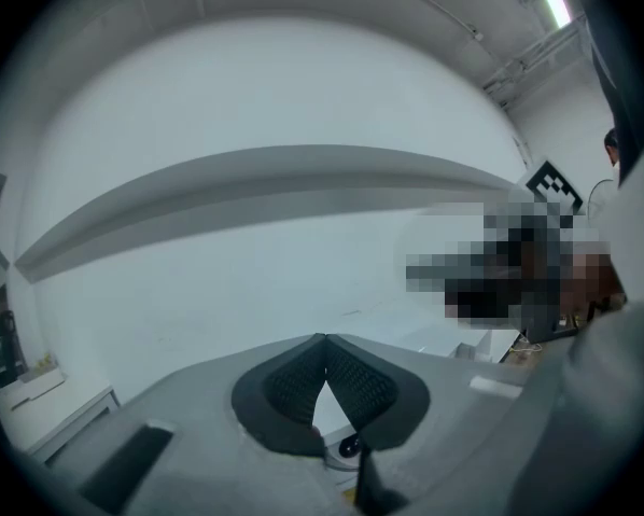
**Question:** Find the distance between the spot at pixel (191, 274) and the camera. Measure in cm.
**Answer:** Approximately 44.9 centimetres.

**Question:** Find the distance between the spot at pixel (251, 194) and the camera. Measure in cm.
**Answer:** Approximately 51.5 centimetres.

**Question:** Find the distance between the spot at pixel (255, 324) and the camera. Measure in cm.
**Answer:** Approximately 47.7 centimetres.

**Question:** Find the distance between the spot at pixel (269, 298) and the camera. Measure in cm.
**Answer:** Approximately 49.7 centimetres.

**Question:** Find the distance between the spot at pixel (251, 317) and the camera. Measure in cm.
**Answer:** Approximately 47.7 centimetres.

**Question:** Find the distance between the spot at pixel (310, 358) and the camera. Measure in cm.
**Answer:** Approximately 8.7 centimetres.

